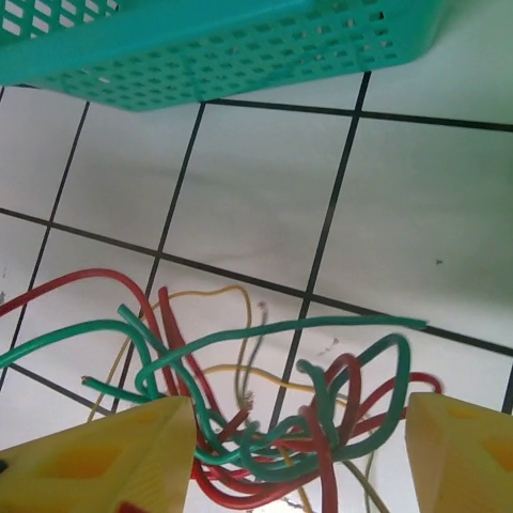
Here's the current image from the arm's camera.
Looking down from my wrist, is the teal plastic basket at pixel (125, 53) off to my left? Yes
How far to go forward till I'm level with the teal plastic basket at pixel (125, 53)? 100 mm
